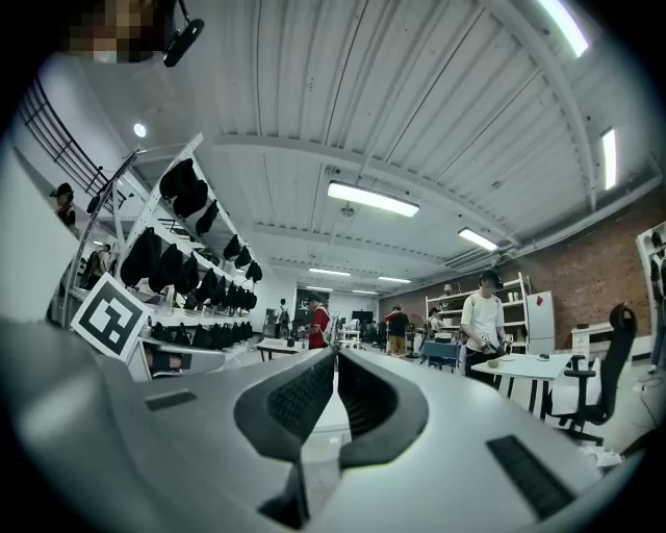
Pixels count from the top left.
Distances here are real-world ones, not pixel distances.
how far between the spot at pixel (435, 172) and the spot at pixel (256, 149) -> 2.12 m
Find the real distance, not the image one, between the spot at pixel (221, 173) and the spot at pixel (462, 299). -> 5.99 m
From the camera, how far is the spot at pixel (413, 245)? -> 3.52 m
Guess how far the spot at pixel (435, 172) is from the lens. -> 1.61 m
